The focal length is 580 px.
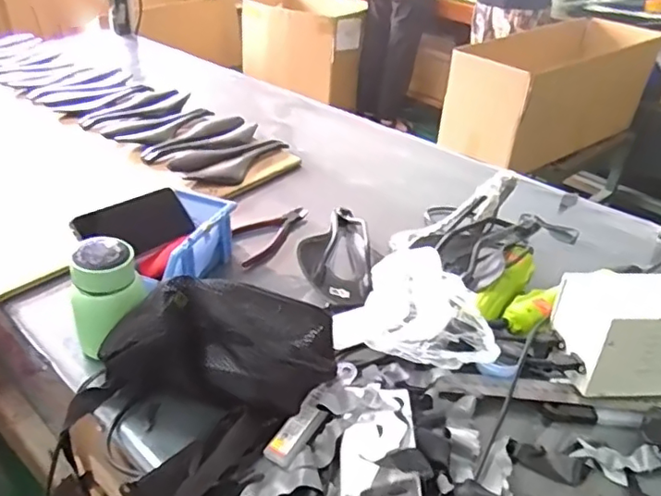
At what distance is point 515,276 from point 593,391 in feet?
0.563

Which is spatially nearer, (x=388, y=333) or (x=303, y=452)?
(x=303, y=452)

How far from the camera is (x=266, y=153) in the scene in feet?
3.510

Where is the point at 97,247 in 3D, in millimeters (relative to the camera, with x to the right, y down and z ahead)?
(-244, 0, 590)

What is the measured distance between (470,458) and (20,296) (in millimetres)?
555

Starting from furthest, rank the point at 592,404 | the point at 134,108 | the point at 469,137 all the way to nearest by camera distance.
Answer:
the point at 469,137
the point at 134,108
the point at 592,404

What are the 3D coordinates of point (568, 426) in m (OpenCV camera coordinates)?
(0.234, 0.177, 0.585)

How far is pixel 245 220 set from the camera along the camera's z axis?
2.801 feet

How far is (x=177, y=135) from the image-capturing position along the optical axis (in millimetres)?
1121

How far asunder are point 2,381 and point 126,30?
1205 millimetres

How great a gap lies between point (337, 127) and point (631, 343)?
2.778 ft

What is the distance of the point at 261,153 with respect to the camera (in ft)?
3.493

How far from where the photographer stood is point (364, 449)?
20.04 inches

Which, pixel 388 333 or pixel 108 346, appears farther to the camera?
pixel 388 333

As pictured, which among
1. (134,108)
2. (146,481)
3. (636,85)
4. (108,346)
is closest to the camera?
(146,481)

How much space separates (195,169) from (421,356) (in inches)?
23.55

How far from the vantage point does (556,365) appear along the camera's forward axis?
0.602 meters

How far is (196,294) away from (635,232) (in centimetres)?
73.3

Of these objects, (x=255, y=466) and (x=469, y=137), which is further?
(x=469, y=137)

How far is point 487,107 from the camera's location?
2.110 meters

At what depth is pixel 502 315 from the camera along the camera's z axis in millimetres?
680

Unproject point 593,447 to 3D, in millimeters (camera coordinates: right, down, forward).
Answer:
(245, 187, 551)

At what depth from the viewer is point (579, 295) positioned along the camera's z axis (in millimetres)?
626
